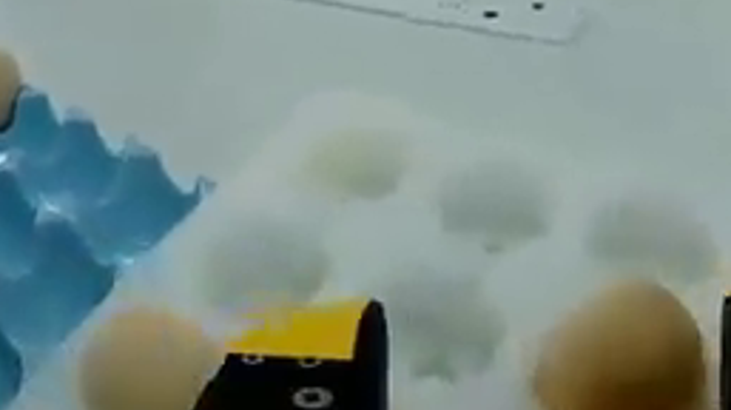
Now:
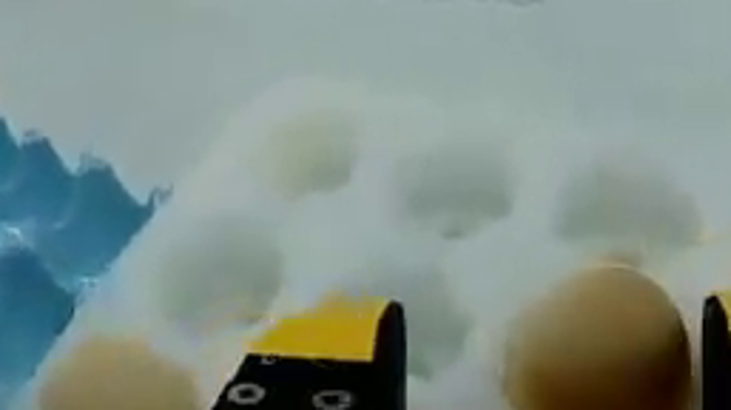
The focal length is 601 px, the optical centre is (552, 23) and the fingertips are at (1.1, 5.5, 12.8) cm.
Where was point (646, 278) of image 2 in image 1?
[669, 295]
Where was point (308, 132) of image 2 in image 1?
[353, 143]
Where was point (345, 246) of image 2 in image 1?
[388, 251]
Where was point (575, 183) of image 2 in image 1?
[605, 213]
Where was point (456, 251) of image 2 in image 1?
[497, 264]
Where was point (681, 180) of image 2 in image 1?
[700, 217]
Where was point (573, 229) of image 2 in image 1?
[602, 252]
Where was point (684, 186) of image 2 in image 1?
[702, 222]
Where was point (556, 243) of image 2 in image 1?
[587, 263]
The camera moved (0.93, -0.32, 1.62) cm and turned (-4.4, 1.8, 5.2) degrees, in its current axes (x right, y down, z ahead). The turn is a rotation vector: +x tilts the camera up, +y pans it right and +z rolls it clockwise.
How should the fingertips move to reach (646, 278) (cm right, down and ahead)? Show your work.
In image 1: (669, 295)
Lens distortion: too large to triangulate
Depth by eye ≈ 12.0 cm
Right of the camera ≈ 2.0 cm
Down from the camera ≈ 5.5 cm
Offset = (right, down, depth) − fingertips = (2.0, 5.5, 12.0) − (1.1, 5.5, 12.8) = (0.9, 0.0, -0.8) cm
Would closing now pinch that exact spot? yes
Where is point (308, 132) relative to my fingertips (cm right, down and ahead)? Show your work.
In image 1: (353, 143)
Lens distortion: too large to triangulate
Depth by eye ≈ 19.7 cm
Right of the camera ≈ -8.6 cm
Down from the camera ≈ 3.8 cm
Offset = (right, down, depth) − fingertips = (-8.6, 3.8, 19.7) − (1.1, 5.5, 12.8) = (-9.7, -1.7, 6.9) cm
Would closing now pinch that exact spot? no
